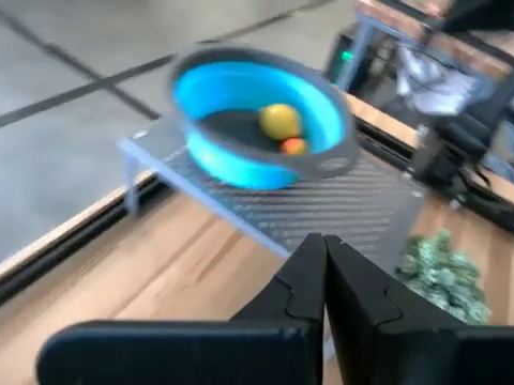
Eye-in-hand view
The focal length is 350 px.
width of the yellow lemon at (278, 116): 0.047 m
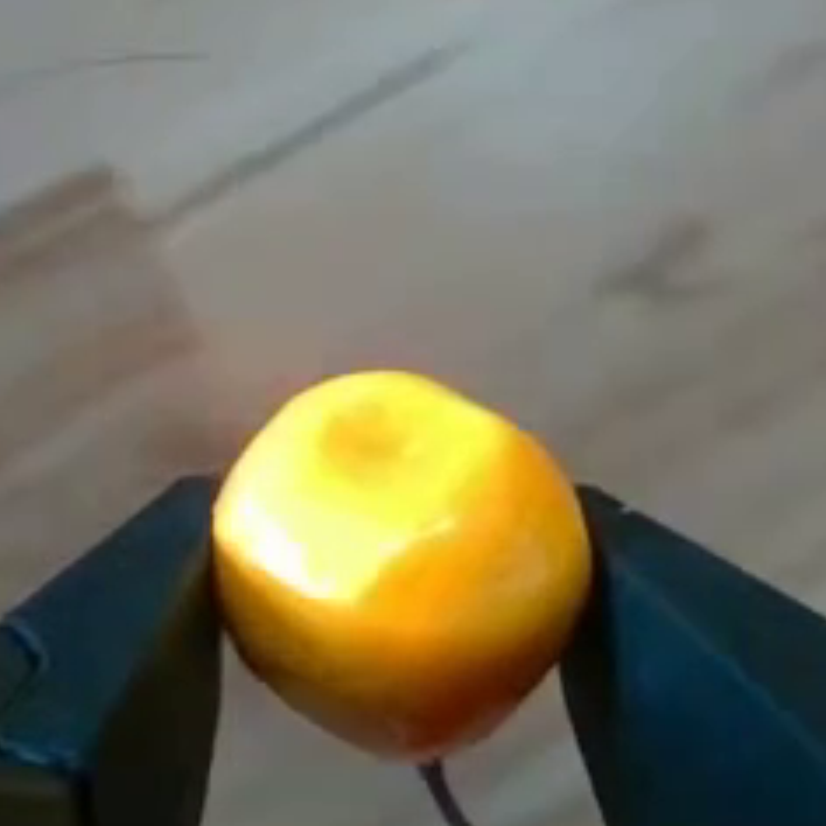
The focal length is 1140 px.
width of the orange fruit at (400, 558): 0.030 m
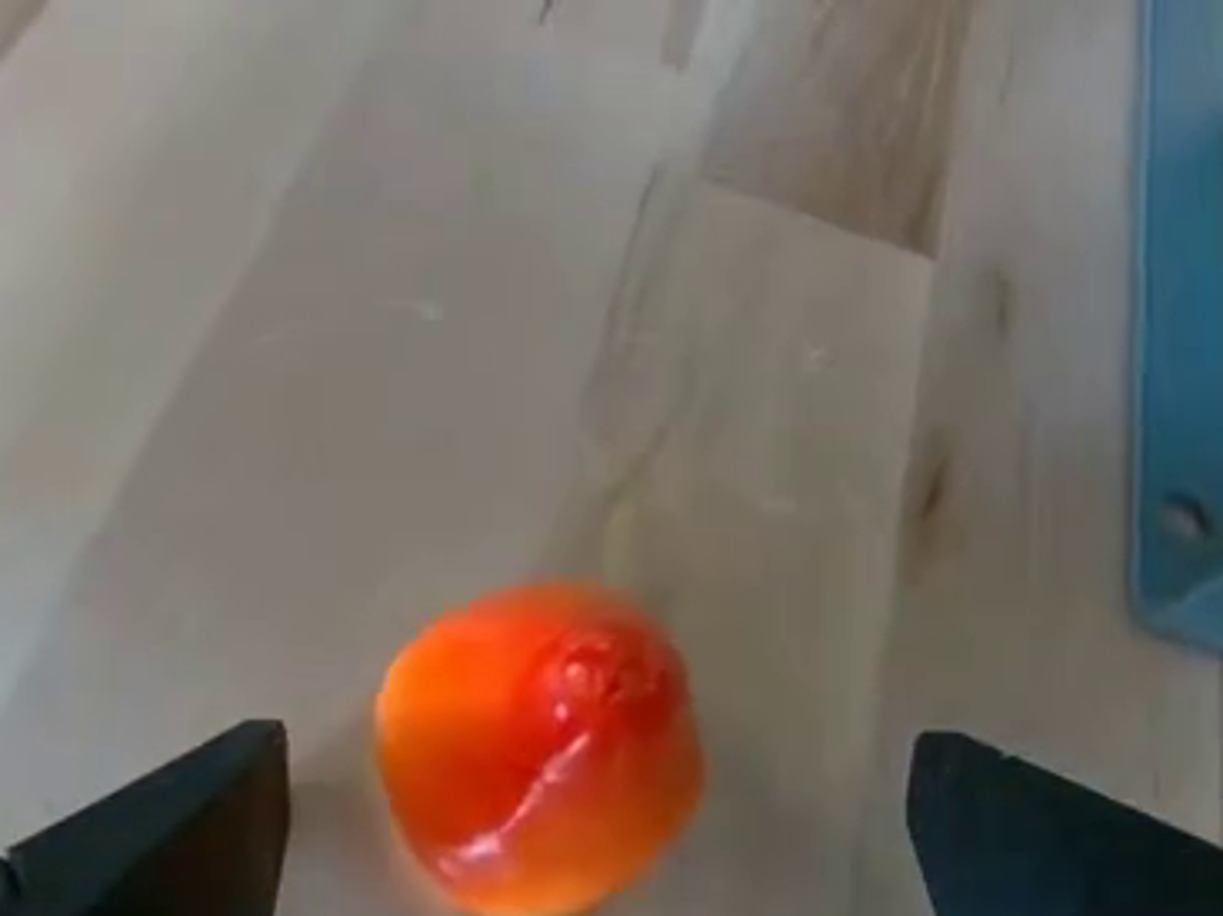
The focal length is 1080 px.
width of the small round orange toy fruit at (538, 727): 0.029 m
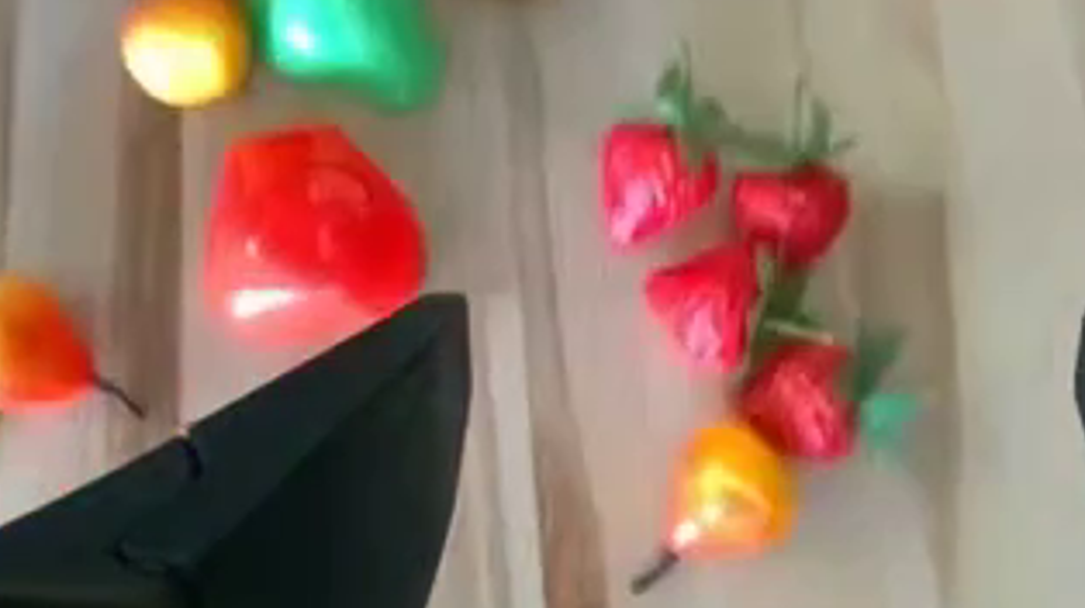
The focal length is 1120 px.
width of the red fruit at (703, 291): 0.025 m
